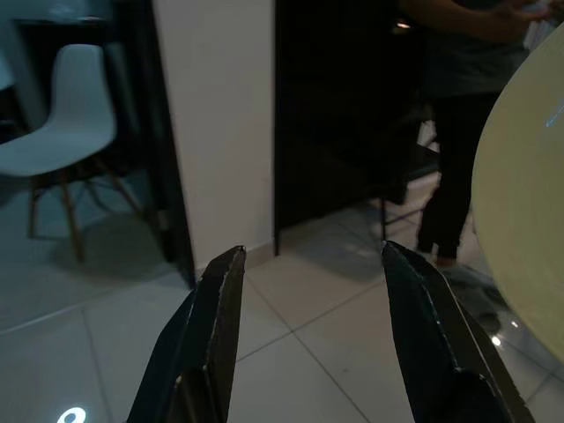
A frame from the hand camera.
**For this image, is point 168,367 less than 4cm away from the camera?
Options: Yes | No**
No

**Give me the range from the camera to point 546,174.
Options: 15.8cm | 34.0cm**
15.8cm

**Depth of point 481,397 from the viewer?
Options: 3.9cm | 6.3cm | 2.5cm**
6.3cm

**From this vantage point, how far off is point 449,322?
Options: 7.2cm | 1.8cm | 3.6cm**
7.2cm

**Determine whether point 493,130 or point 526,322 is closer to the camera.
Options: point 493,130 | point 526,322**
point 526,322

**How far is point 482,346 from me, looking through this camera?
Options: 12.4cm | 6.9cm**
6.9cm

